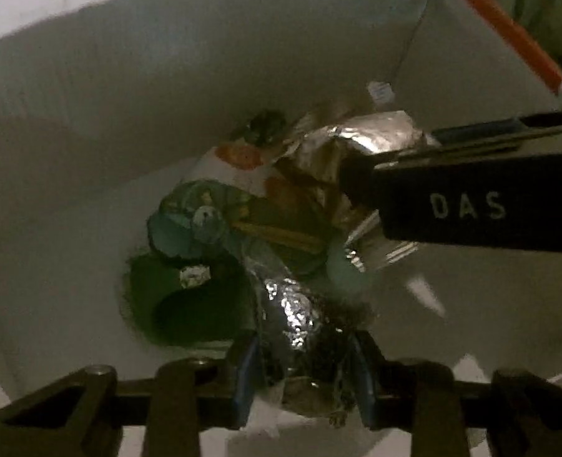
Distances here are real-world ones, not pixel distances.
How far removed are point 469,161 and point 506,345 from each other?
0.178 meters

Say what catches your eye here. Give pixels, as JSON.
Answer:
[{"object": "small dark crinkled clear-wrapped packet", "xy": [303, 337]}]

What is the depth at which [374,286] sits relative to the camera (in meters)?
0.233

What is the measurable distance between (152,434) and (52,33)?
143 millimetres

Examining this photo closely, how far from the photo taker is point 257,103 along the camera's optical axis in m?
0.244

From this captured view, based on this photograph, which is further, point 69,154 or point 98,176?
point 98,176

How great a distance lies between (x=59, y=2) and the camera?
0.303 m

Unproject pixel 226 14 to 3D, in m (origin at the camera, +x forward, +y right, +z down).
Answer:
(0.185, -0.024, -0.092)

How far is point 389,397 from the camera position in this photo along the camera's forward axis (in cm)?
9.8

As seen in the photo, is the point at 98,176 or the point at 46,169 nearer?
the point at 46,169

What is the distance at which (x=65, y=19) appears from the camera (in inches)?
5.66

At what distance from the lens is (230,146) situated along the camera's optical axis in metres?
0.215

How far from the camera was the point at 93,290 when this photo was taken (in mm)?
209

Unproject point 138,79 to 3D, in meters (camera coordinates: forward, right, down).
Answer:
(0.187, -0.062, -0.064)

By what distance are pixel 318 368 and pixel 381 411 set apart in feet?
0.123

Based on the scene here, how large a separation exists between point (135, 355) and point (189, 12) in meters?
0.150

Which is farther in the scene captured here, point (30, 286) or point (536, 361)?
point (536, 361)

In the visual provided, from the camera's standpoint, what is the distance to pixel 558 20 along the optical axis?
483 mm
